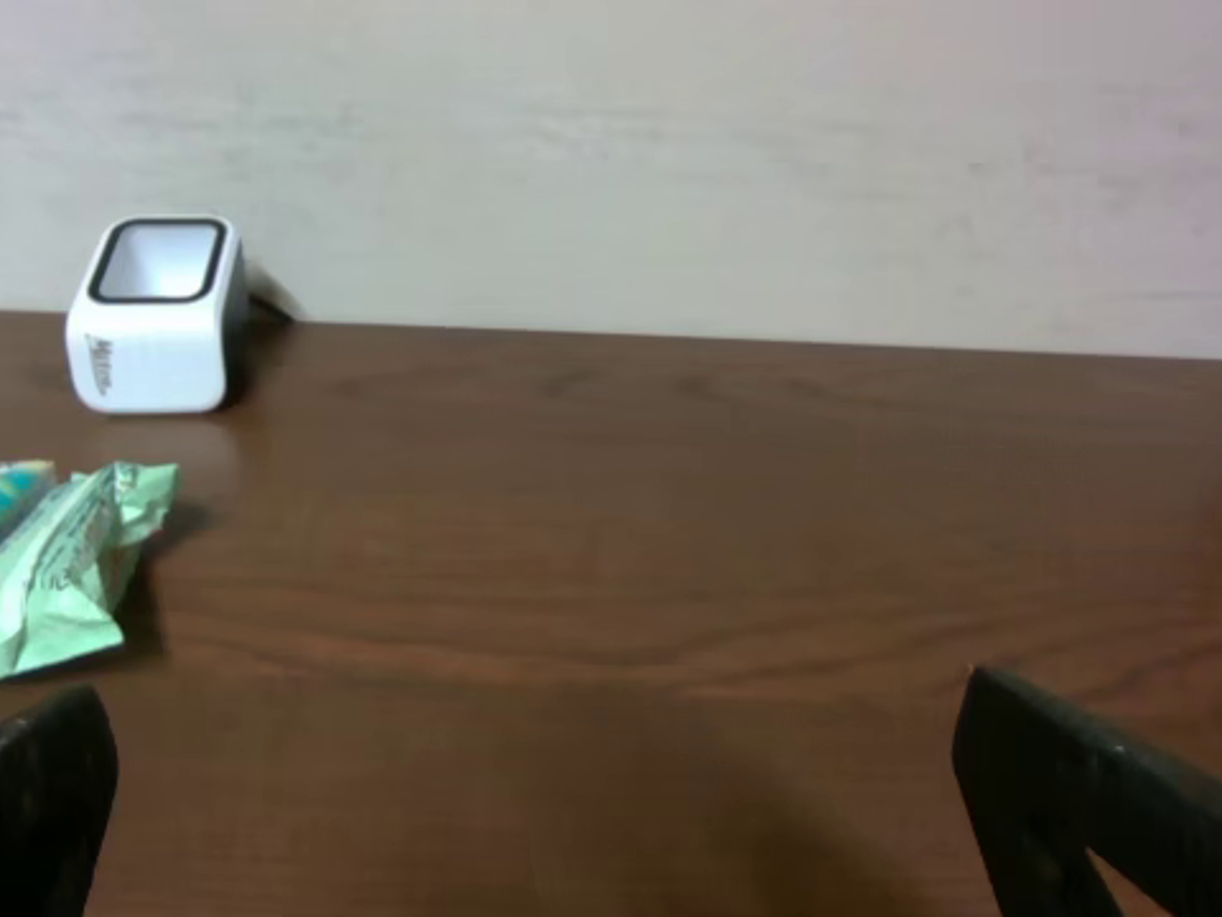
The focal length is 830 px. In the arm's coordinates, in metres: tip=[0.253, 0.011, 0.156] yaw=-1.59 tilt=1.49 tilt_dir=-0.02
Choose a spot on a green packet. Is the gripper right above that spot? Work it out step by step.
Green packet: pixel (31, 615)
Spot straight below the gripper: below the image
Offset right in the image ≈ -0.176 m
Offset up in the image ≈ 0.164 m
Image right, in the arm's axes = (cos(yaw), sin(yaw)) = (cos(-1.59), sin(-1.59)) = (-0.019, -1.000)
Image up, in the arm's axes = (-sin(yaw), cos(yaw)) = (1.000, -0.019)
Move = offset right * image right + offset up * image up = -0.176 * (-0.019, -1.000) + 0.164 * (1.000, -0.019) = (0.167, 0.173) m
New position = tip + move = (0.253, 0.011) + (0.167, 0.173) = (0.420, 0.184) m
Length of the move = sqrt(0.167^2 + 0.173^2) = 0.240 m
Lined up (within 0.02 m)? 0.240 >= 0.02, so no
